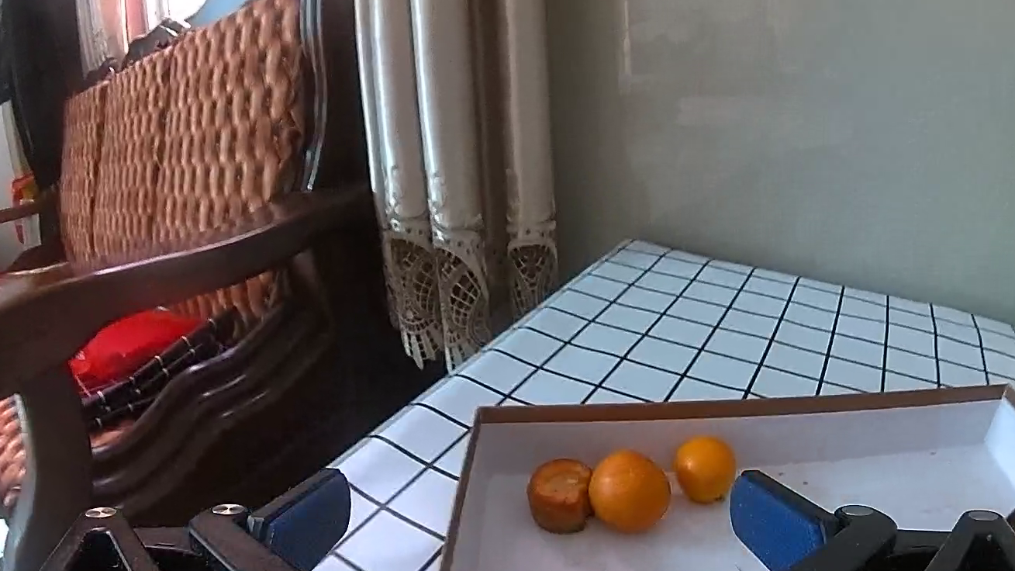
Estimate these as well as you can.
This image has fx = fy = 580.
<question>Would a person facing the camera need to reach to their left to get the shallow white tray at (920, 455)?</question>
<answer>yes</answer>
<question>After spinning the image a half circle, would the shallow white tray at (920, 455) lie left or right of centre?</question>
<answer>left</answer>
